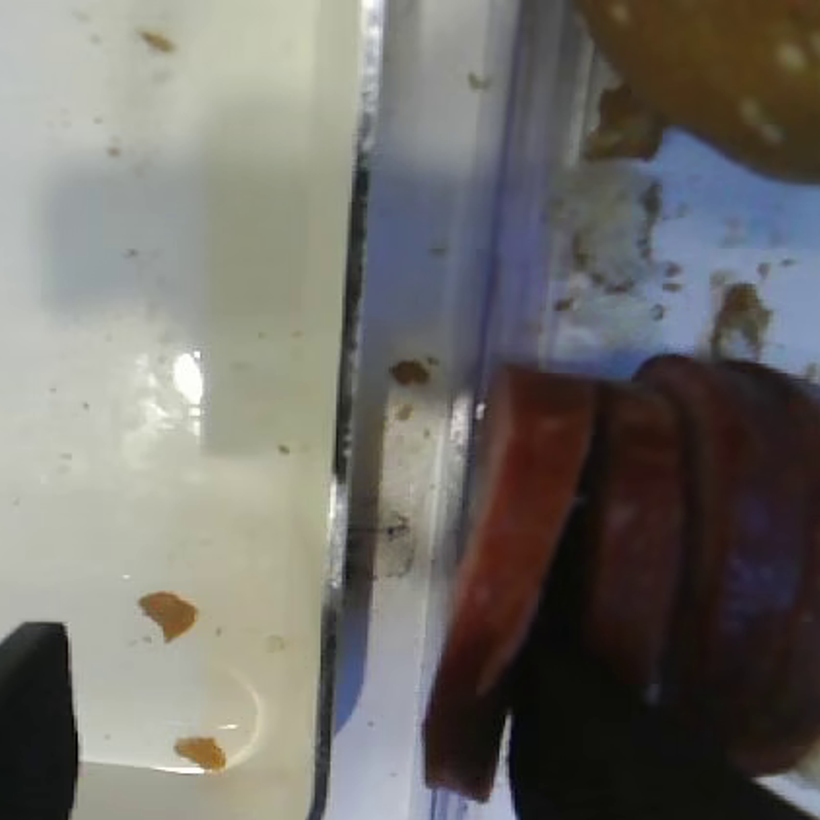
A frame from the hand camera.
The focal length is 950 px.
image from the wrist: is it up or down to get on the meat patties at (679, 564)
Up.
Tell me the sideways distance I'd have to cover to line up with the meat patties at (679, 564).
Right 4.6 cm.
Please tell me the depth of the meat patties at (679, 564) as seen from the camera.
Approximately 11.4 cm.
